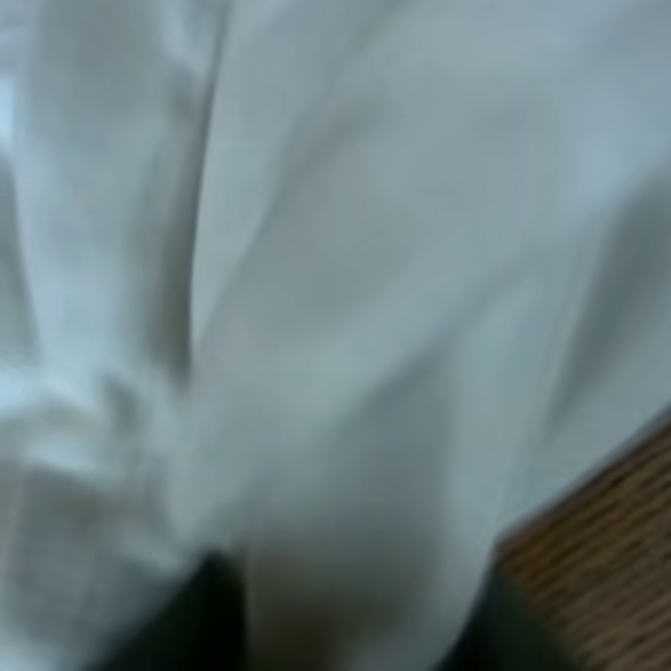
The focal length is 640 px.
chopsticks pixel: Not visible
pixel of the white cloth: (369, 256)
